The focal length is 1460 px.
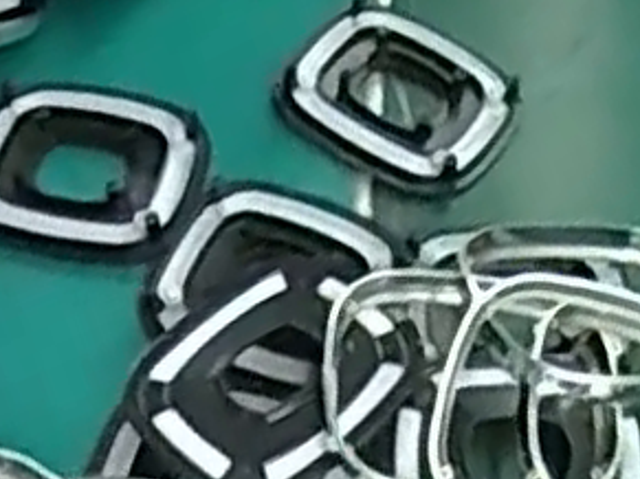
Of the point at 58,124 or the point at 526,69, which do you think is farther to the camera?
the point at 526,69

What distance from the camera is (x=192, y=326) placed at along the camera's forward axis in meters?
0.612

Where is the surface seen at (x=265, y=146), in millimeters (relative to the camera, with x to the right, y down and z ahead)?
(-26, -45, 702)

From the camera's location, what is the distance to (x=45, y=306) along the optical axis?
664 mm

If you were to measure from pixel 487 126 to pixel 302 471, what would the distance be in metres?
0.214

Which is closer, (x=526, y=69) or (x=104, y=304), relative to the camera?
(x=104, y=304)

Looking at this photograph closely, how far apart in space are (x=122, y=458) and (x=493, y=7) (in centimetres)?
40.7

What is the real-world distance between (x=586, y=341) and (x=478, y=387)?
5.7 centimetres

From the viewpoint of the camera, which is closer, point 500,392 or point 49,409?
point 500,392

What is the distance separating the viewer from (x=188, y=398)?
0.588m

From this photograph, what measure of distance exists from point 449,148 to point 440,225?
0.127 feet

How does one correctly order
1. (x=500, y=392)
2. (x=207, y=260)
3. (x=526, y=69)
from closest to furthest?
(x=500, y=392) < (x=207, y=260) < (x=526, y=69)

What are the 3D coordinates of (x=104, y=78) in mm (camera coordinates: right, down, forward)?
(-104, -78, 714)

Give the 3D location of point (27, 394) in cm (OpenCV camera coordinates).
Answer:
(-13.2, 7.0, 67.4)

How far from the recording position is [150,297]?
638 mm

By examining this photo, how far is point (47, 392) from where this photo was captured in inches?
26.54

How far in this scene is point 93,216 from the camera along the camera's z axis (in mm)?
664

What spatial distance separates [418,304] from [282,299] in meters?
0.057

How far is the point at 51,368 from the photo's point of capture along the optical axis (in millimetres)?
669

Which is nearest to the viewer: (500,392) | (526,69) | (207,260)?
(500,392)

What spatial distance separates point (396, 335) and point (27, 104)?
0.745 ft

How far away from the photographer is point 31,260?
671 mm

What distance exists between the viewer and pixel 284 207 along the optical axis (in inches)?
25.79
